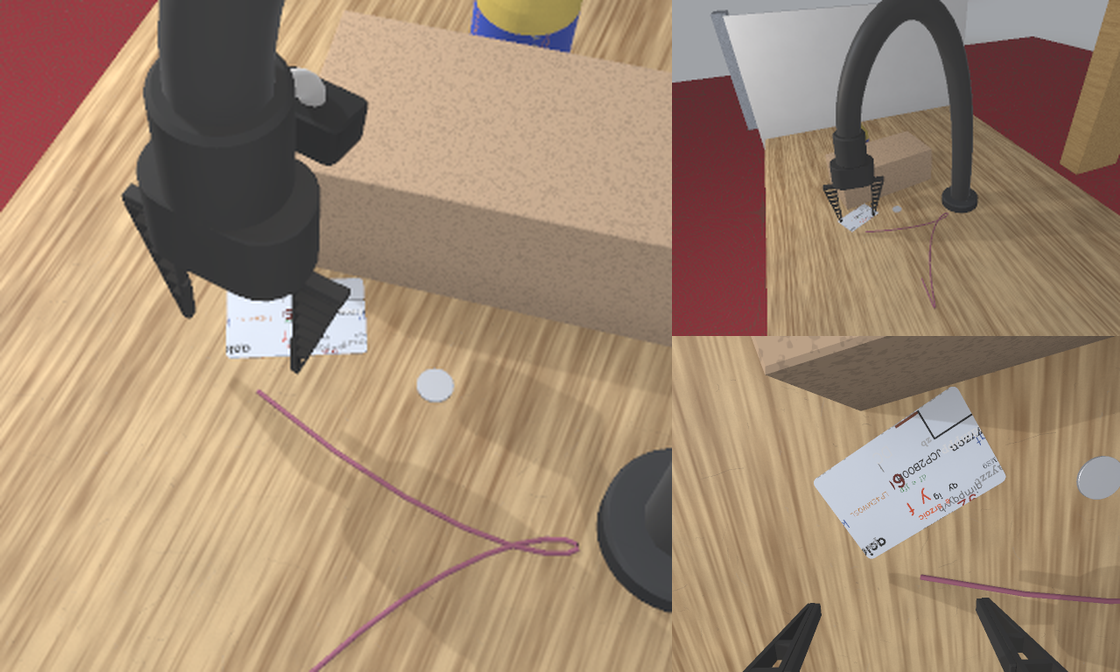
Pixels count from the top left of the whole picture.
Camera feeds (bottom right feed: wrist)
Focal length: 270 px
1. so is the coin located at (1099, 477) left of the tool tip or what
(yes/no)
No.
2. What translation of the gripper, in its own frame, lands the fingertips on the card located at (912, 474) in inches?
right 0.3 / up 2.0 / forward 1.5
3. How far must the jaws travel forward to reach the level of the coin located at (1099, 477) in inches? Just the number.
1.3
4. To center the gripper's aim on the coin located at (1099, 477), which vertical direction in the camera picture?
up
